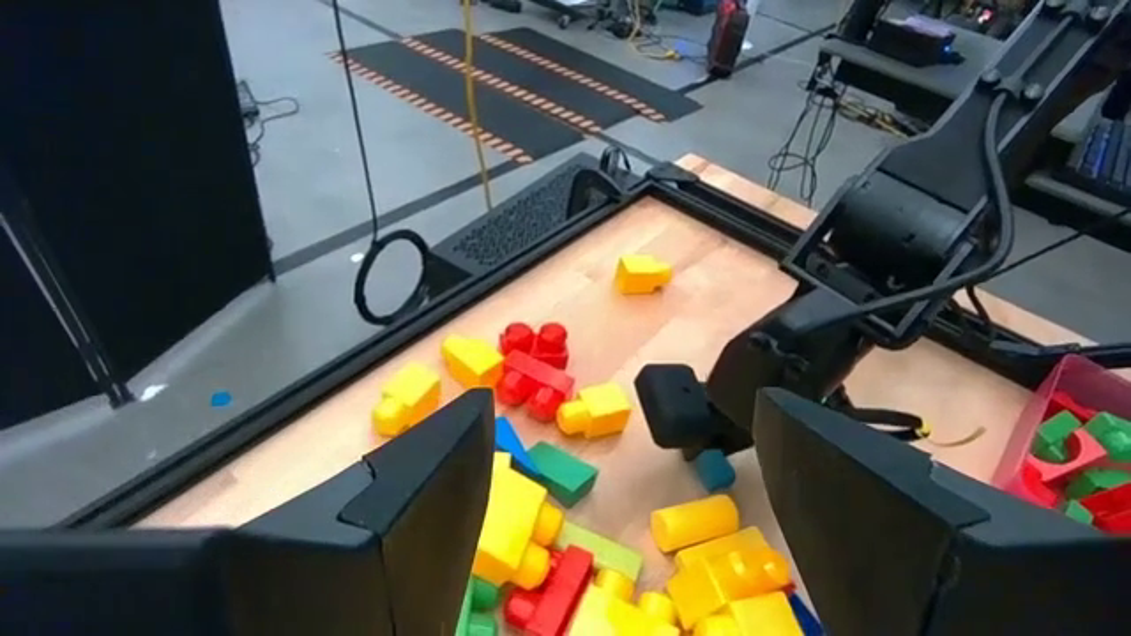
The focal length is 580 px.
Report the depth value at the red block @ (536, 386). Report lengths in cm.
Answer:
It's about 49.2 cm away.
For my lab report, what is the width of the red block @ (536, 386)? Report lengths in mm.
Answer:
Probably around 39 mm.
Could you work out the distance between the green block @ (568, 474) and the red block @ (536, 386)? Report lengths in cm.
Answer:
Around 8.5 cm.
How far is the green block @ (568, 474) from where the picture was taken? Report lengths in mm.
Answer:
It's about 442 mm away.
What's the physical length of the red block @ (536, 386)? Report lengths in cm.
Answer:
5.6 cm or so.
